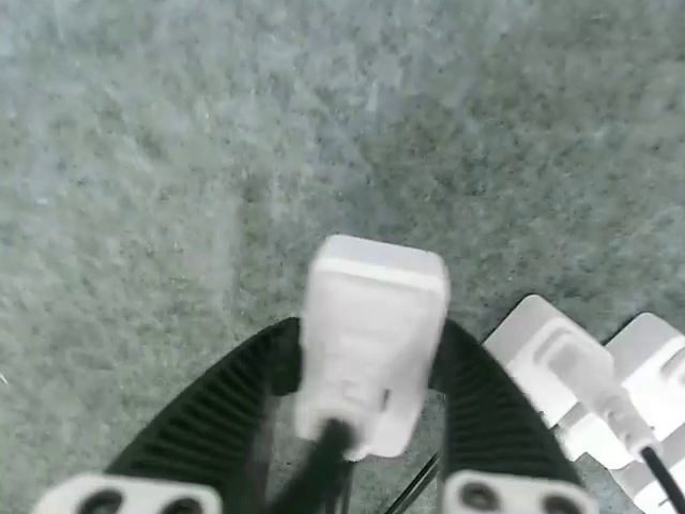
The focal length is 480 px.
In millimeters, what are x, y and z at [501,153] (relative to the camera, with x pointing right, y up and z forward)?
(44, 31, 145)

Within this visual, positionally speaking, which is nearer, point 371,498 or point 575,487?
point 575,487

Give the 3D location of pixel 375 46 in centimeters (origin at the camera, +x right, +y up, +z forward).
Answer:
(0.6, 5.8, 13.4)

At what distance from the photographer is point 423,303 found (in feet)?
0.36

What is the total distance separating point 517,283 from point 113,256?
12.9 cm

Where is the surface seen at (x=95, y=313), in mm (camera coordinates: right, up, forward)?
(-83, -18, 156)

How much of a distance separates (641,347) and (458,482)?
0.370 ft

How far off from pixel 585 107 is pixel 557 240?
4.1cm

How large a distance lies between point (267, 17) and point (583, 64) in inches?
3.53

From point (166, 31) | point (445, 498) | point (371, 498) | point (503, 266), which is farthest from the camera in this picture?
point (371, 498)

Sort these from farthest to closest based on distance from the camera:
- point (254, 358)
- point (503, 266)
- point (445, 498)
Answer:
1. point (503, 266)
2. point (254, 358)
3. point (445, 498)

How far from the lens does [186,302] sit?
0.16 meters

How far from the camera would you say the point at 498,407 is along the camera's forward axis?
0.10 m

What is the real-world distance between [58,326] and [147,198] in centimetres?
5.4

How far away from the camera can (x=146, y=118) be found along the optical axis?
13.7cm

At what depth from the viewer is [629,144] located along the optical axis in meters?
0.15

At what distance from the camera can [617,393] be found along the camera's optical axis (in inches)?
5.05

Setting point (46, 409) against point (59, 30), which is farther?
point (46, 409)

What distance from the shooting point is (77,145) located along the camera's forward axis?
0.456 ft

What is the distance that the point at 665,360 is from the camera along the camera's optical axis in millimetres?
154

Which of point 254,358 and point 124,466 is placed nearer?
point 124,466

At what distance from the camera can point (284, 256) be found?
15.2cm

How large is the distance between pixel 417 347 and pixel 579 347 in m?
0.06
